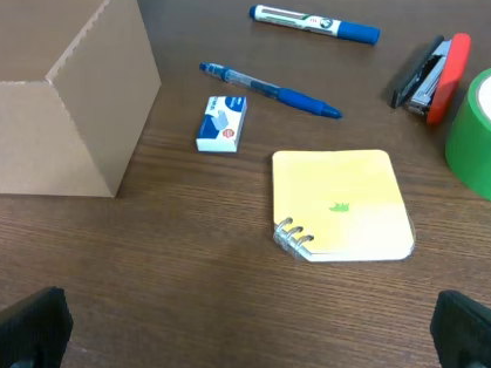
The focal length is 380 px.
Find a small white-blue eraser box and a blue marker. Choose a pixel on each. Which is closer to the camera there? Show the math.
Small white-blue eraser box: at (220, 130), depth: about 28.9 cm
Blue marker: at (319, 25), depth: about 38.4 cm
Comparison: 28.9 < 38.4
Closer to the camera: small white-blue eraser box
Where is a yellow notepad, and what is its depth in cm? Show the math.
Position in the image: (338, 195)
Edges: (275, 206), (404, 204)
Apparent span = sqrt((404 - 275)^2 + (206 - 204)^2) = 129 px
Real span: about 8.0 cm
Distance from the camera = focal length * real span / apparent span = 380 * 8.0 / 129 = 23.6 cm
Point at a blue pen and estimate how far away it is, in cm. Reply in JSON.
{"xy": [287, 96], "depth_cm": 31.8}
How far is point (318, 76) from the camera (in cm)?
34.7
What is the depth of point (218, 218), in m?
0.26
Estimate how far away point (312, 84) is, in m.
0.34
